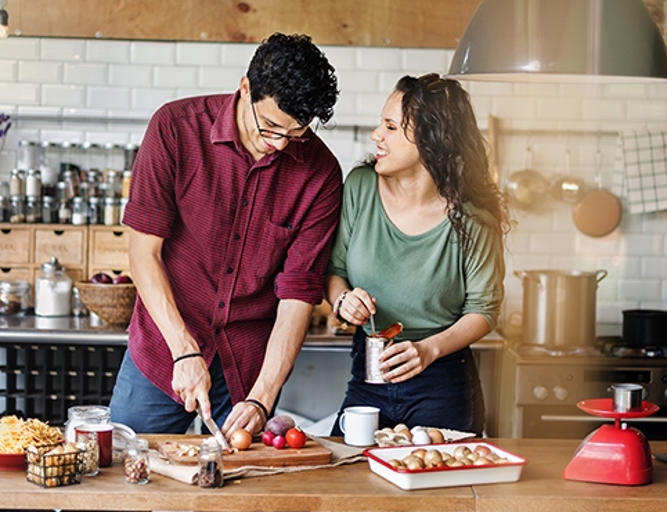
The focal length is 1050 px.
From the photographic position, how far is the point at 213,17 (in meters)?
4.84

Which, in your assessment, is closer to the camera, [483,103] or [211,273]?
[211,273]

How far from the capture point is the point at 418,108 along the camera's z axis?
2760mm

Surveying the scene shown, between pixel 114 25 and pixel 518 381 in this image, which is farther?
pixel 114 25

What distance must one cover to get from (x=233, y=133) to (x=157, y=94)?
220 centimetres

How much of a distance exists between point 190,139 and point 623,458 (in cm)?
136

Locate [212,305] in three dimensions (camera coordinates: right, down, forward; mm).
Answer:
(-326, 132, 2838)

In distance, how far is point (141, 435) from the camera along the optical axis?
2668 mm

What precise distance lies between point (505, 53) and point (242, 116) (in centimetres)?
96

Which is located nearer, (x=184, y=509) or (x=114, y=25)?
(x=184, y=509)

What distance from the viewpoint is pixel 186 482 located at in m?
2.23

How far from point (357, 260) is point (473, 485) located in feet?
2.61

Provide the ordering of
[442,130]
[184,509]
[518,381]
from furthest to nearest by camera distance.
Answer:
[518,381], [442,130], [184,509]

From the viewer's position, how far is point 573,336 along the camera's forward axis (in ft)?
12.9

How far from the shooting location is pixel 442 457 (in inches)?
88.5

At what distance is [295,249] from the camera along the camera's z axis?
9.31 feet

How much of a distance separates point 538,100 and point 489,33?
1335 mm

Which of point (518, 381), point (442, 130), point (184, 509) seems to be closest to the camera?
point (184, 509)

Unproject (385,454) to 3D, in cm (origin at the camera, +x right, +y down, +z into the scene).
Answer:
(11, 43, 230)

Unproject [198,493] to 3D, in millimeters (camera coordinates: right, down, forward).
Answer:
(-275, 484, 2166)

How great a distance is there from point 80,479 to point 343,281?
97 centimetres

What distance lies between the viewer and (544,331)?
4.19 metres

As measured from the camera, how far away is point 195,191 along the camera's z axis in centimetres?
279
